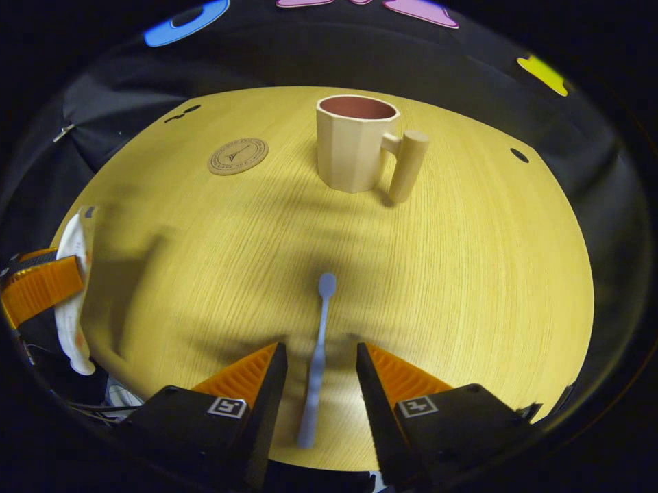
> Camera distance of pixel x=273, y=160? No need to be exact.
10in
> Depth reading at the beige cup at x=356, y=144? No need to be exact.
7in
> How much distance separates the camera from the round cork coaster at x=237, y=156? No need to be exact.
10in
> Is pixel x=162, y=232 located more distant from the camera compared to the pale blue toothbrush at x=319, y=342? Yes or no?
Yes
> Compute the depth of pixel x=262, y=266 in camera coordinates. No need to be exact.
7in
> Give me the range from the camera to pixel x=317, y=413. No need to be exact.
5in
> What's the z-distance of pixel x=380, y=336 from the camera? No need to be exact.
6in
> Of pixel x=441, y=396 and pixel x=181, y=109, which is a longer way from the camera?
Pixel x=181, y=109
